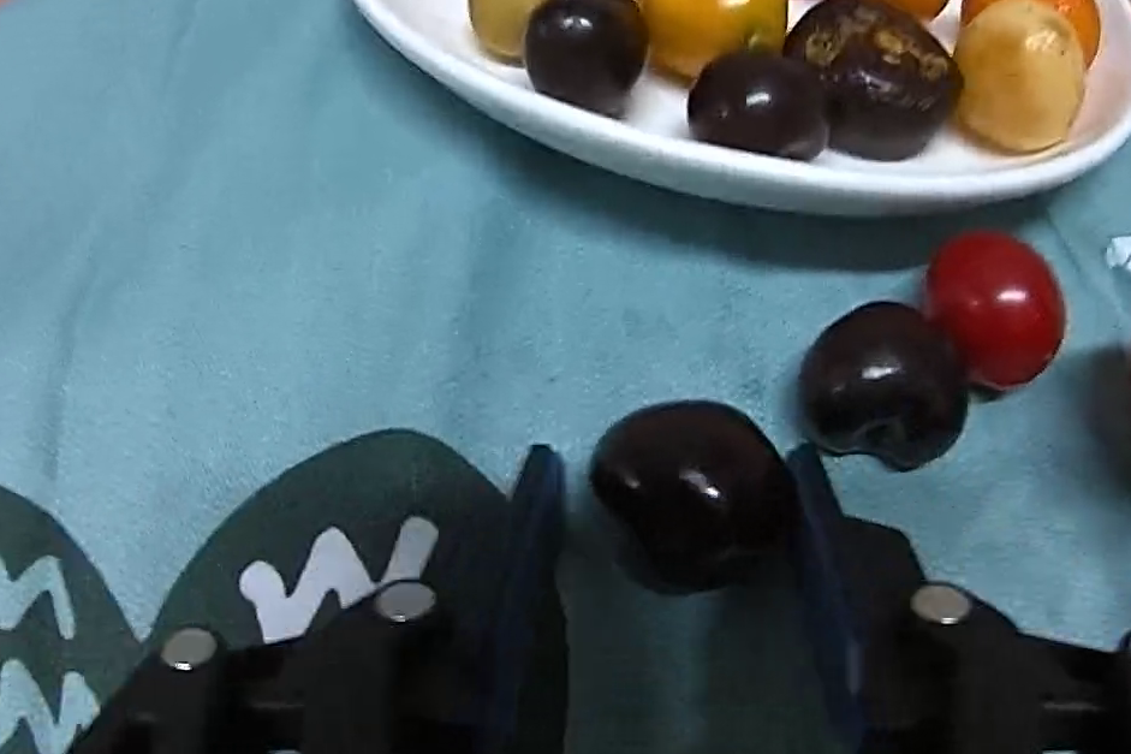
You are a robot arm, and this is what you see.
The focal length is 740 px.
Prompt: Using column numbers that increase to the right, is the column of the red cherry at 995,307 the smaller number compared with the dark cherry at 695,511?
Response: no

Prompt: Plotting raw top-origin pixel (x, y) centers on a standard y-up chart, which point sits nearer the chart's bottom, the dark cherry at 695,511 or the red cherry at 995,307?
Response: the red cherry

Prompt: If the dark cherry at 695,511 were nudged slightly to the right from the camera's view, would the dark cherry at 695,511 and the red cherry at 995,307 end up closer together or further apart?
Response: closer together

